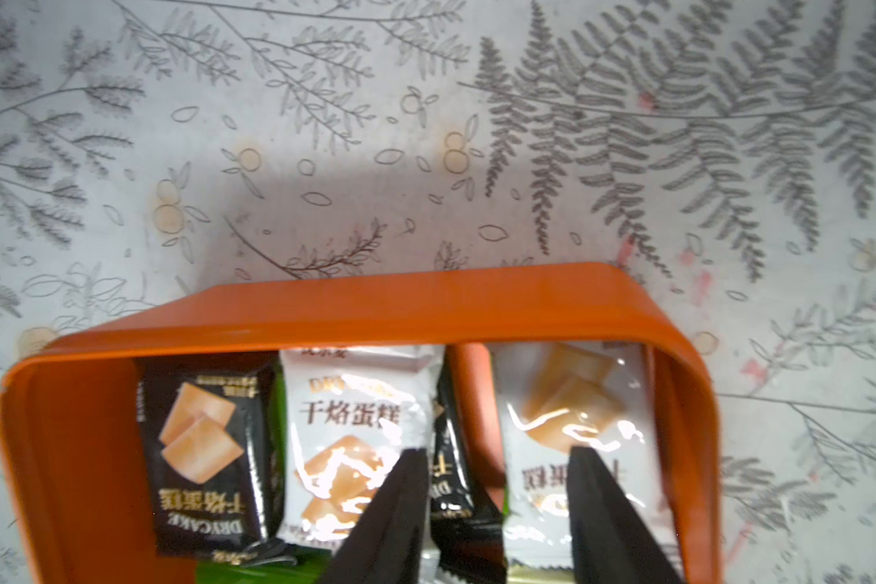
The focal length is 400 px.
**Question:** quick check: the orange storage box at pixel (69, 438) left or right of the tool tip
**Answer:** left

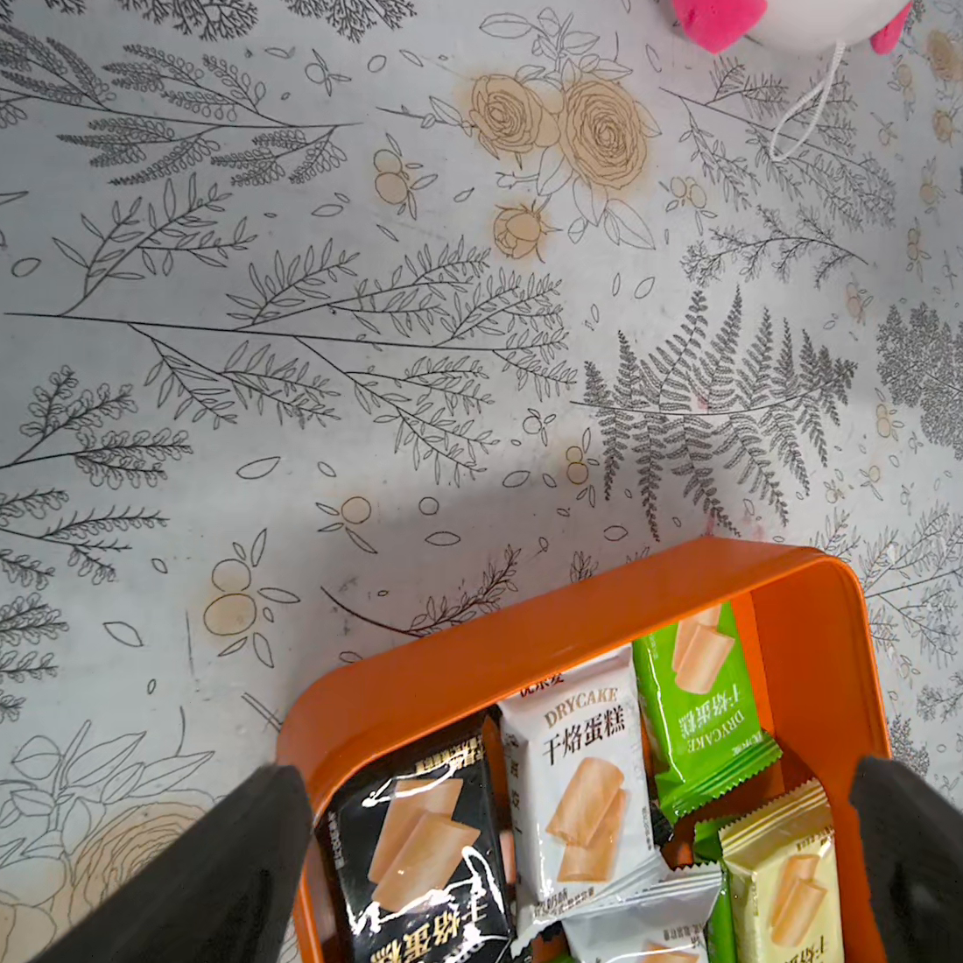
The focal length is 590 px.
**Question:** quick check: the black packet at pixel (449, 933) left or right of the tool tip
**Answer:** left

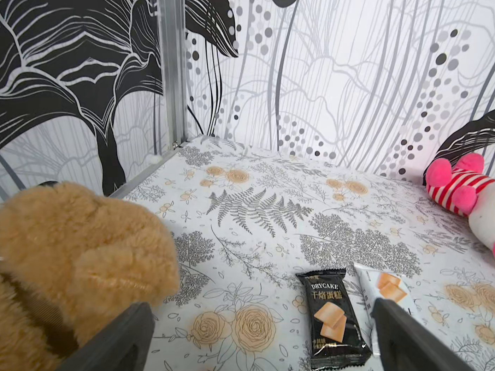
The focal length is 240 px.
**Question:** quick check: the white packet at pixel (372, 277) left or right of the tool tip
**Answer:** right

